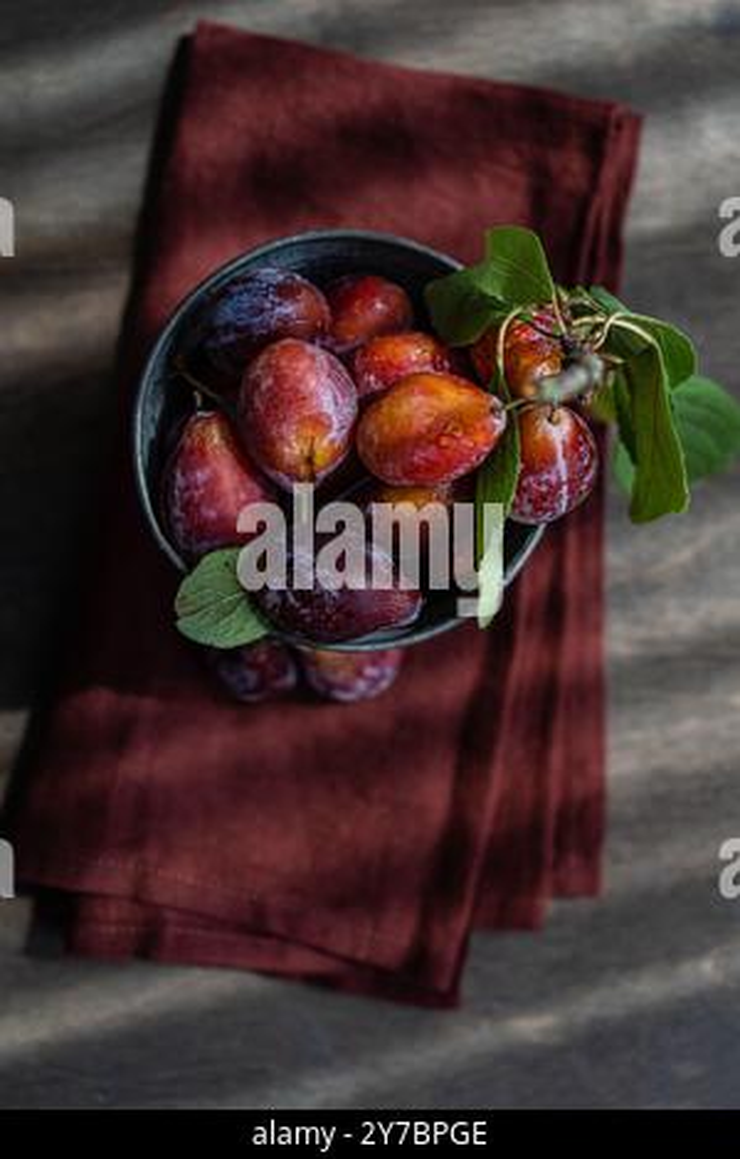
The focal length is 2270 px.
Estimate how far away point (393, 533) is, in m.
0.684
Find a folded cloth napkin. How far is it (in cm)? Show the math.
Pixel: (467, 699)
Endpoints: (297, 972), (393, 70)
Size in the image = √((393 − 297)² + (972 − 70)²) = 907 px
True size ≈ 33.5 cm
Depth = focal length × true size ÷ size in the image = 2270 × 33.5 ÷ 907 = 83.8 cm
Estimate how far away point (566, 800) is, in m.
0.852
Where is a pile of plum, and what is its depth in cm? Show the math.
Pixel: (351, 437)
Endpoints: (208, 654), (548, 314)
Size in the image = √((548 − 208)² + (654 − 314)²) = 481 px
True size ≈ 14.6 cm
Depth = focal length × true size ÷ size in the image = 2270 × 14.6 ÷ 481 = 68.9 cm
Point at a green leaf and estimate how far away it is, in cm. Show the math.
Pixel: (654, 440)
Endpoints: (647, 348), (659, 514)
Size in the image = √((659 − 647)² + (514 − 348)²) = 166 px
True size ≈ 5.0 cm
Depth = focal length × true size ÷ size in the image = 2270 × 5.0 ÷ 166 = 68.4 cm
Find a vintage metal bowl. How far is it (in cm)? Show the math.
Pixel: (321, 270)
Endpoints: (252, 250), (381, 644)
Size in the image = √((381 − 252)² + (644 − 250)²) = 415 px
True size ≈ 13.4 cm
Depth = focal length × true size ÷ size in the image = 2270 × 13.4 ÷ 415 = 73.3 cm
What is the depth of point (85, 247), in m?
0.850
